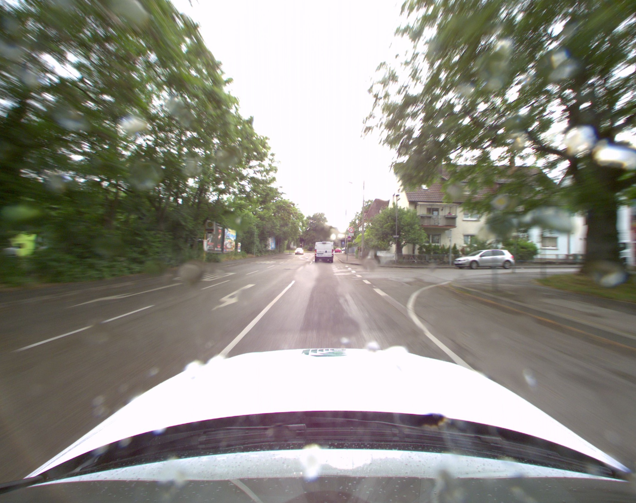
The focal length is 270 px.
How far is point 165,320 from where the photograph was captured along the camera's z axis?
596cm

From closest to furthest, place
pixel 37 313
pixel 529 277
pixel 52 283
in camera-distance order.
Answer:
pixel 37 313
pixel 52 283
pixel 529 277

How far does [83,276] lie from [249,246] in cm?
2590

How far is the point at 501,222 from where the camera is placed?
9.82m

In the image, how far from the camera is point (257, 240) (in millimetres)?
37114

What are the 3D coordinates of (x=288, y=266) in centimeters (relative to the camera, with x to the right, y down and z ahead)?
(-261, 131, 2461)

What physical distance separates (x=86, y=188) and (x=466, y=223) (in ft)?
98.0

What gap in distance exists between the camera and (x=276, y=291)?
10089 mm

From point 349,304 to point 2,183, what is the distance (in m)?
10.9

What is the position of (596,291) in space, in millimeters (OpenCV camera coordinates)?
(8716, 1221, 8408)

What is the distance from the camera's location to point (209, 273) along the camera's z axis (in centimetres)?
1684

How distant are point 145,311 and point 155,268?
938 cm

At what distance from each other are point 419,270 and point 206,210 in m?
17.2

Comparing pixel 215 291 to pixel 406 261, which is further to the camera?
pixel 406 261

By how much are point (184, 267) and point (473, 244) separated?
2692cm

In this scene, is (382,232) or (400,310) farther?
(382,232)

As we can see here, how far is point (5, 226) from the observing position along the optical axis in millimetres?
8147

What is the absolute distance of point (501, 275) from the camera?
48.1 feet

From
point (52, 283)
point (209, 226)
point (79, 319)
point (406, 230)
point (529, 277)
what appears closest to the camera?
point (79, 319)

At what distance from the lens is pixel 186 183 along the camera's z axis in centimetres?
1370

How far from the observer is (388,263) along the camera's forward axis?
24868mm

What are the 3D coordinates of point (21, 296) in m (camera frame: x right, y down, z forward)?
(-8.22, 1.23, 7.61)

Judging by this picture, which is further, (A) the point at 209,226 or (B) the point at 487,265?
(A) the point at 209,226
